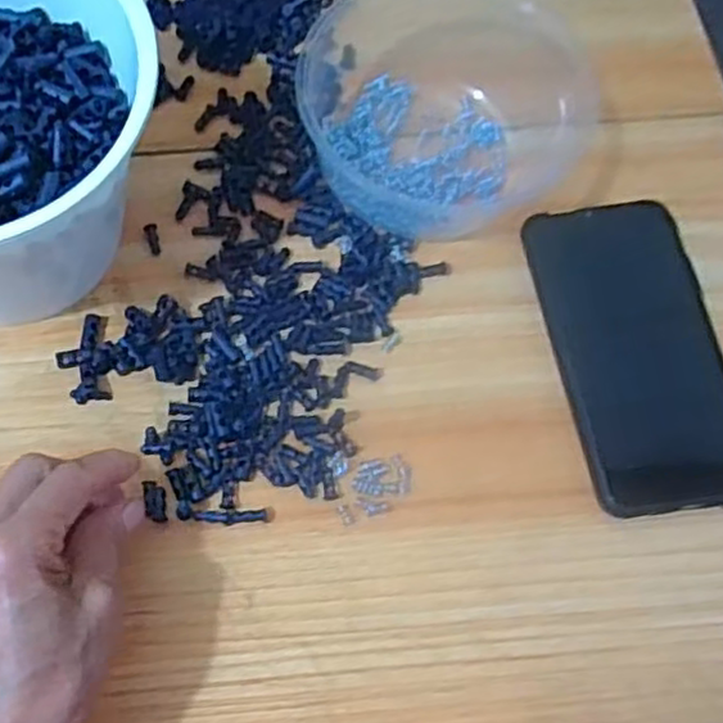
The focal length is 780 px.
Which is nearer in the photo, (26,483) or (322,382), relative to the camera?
(26,483)

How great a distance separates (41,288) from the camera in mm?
368

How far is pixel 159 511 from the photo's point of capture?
352mm

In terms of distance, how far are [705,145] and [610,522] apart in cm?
23.5

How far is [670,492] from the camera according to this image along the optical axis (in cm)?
40.2

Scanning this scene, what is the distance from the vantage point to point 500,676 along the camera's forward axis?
1.181ft

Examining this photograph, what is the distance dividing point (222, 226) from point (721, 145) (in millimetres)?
287

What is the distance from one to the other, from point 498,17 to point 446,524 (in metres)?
0.301

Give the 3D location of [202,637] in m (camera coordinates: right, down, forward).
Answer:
(-0.074, 0.127, 0.340)

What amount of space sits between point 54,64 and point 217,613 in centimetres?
26.0

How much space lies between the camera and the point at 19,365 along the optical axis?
0.370 meters

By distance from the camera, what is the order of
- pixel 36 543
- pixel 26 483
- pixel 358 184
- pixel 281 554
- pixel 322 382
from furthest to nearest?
pixel 358 184 > pixel 322 382 > pixel 281 554 > pixel 26 483 > pixel 36 543

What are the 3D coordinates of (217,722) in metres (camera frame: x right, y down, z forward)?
(-0.064, 0.160, 0.326)

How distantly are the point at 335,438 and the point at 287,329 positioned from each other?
0.206 feet

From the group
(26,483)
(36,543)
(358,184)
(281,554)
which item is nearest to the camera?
(36,543)

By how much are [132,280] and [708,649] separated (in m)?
0.324

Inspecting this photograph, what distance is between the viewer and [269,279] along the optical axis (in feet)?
1.360

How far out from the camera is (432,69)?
48.7cm

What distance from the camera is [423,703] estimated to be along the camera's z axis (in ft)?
1.141

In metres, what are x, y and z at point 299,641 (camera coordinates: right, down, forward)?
(-0.030, 0.128, 0.346)

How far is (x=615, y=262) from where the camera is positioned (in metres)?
0.445

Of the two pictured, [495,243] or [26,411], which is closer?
[26,411]
